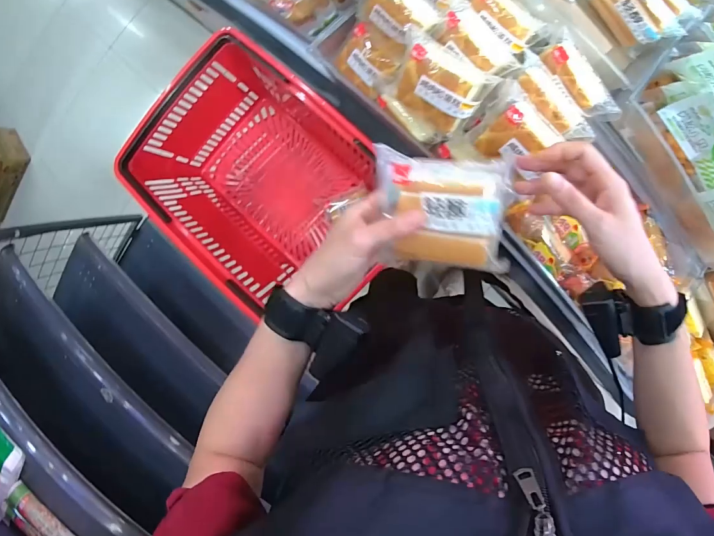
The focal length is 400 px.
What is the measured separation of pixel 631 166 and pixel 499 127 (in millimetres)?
237

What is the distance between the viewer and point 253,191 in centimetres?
86.5

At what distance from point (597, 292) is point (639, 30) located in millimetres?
337

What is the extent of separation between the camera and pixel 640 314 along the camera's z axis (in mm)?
266

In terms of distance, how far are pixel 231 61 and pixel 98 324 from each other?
810mm

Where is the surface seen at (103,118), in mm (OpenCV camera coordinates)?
(-1500, -896, 1850)

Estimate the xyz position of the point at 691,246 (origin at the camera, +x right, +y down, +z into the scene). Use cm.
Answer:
(49.7, -4.2, 42.9)

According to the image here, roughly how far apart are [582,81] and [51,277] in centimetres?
130.8

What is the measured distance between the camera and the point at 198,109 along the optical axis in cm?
66.7

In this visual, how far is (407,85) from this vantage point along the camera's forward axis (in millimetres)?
400

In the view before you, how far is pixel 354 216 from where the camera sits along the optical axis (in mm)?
333

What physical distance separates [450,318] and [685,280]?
1.418 ft

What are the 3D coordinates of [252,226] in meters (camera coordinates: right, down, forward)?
(-0.234, -0.093, 0.860)

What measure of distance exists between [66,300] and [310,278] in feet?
3.442

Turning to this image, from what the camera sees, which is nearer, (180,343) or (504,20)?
(504,20)

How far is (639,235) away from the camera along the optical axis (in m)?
0.242

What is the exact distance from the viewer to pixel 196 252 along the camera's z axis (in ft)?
2.032

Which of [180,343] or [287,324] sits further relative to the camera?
[180,343]

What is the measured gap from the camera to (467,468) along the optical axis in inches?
6.57

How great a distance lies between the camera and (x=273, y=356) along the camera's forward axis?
0.340 meters
